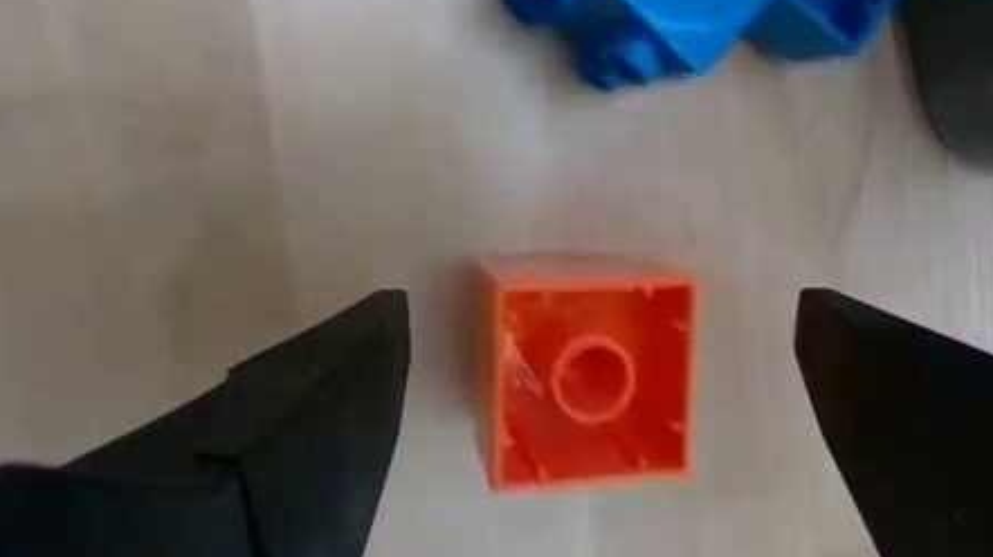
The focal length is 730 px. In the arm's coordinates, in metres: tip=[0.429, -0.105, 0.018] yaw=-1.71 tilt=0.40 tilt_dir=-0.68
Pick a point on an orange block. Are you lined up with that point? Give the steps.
Orange block: pixel (585, 376)
Going straight down, the gripper lands at: (591, 312)
Gap right in the image ≈ -0.001 m
Gap up in the image ≈ -0.010 m
Image right, in the arm's axes = (cos(yaw), sin(yaw)) = (cos(-1.71), sin(-1.71)) = (-0.139, -0.990)
Image up, in the arm's axes = (-sin(yaw), cos(yaw)) = (0.990, -0.139)
Move = gap right × image right + gap up × image up = -0.001 × (-0.139, -0.990) + (-0.010) × (0.990, -0.139) = (-0.010, 0.002) m
Goal = tip + move = (0.429, -0.105) + (-0.010, 0.002) = (0.419, -0.103) m
Distance to move = √((-0.010)² + 0.002²) = 0.010 m
Lined up (within 0.02 m)? 0.010 < 0.02, so yes
